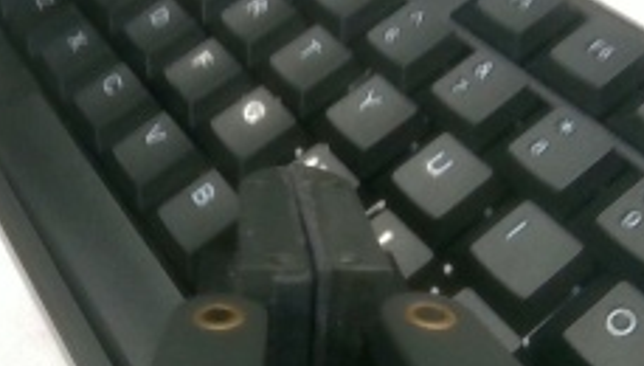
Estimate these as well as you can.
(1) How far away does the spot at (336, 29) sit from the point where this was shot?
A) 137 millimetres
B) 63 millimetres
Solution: A) 137 millimetres
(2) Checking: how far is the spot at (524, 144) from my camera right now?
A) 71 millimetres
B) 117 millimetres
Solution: B) 117 millimetres
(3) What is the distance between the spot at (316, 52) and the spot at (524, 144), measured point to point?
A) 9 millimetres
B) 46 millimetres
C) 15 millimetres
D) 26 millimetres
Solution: B) 46 millimetres
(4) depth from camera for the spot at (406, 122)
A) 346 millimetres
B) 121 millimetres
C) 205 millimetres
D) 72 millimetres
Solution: B) 121 millimetres
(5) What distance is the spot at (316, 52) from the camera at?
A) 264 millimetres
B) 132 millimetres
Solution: B) 132 millimetres
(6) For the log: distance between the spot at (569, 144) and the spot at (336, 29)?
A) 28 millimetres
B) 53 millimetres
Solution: B) 53 millimetres
